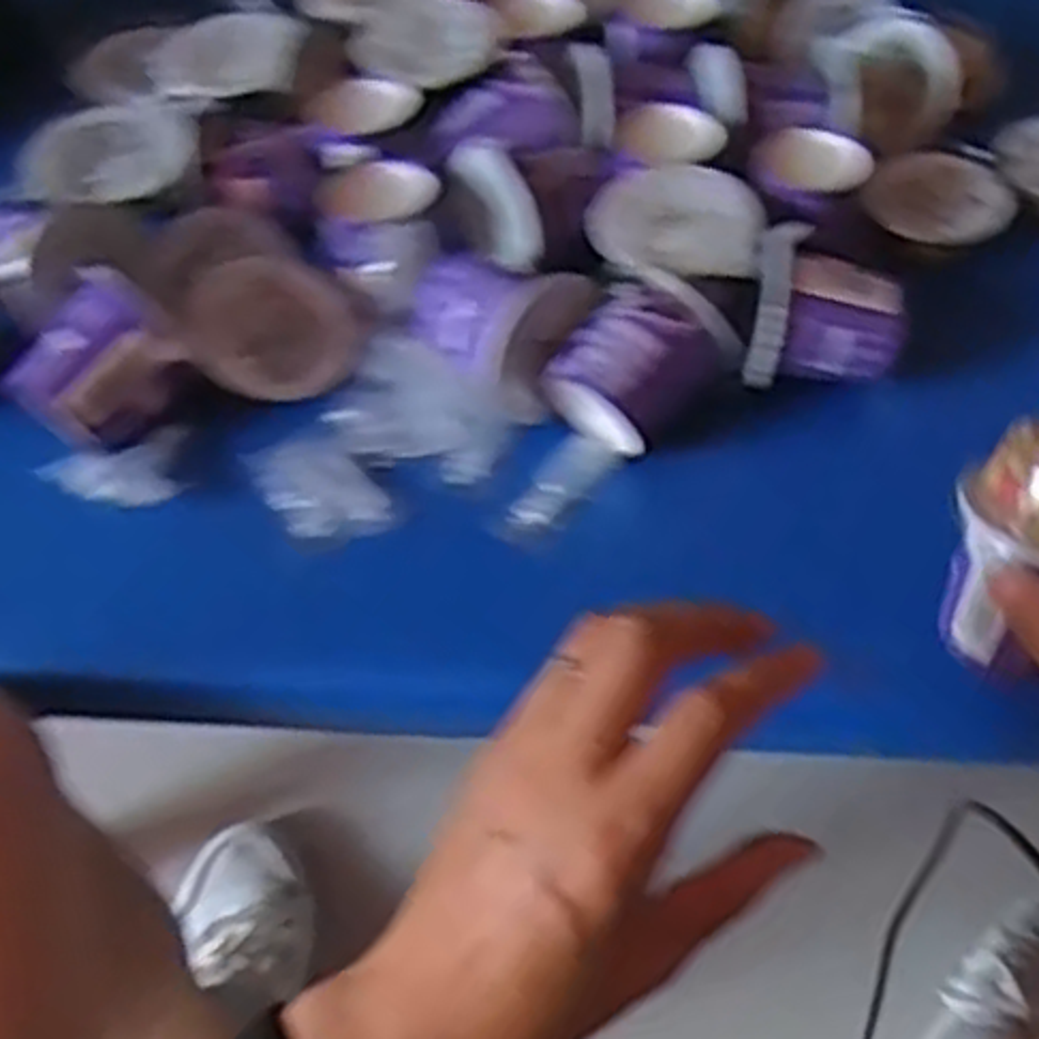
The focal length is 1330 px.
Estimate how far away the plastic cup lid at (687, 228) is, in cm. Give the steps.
Opposite edges: (589, 204), (761, 236)
Physical span ≈ 7.8 cm
Span in pixels = √((761 − 589)² + (236 − 204)²) = 175 px
Distance = focal length × physical span / span in pixels = 1330 × 7.8 / 175 = 59.3 cm
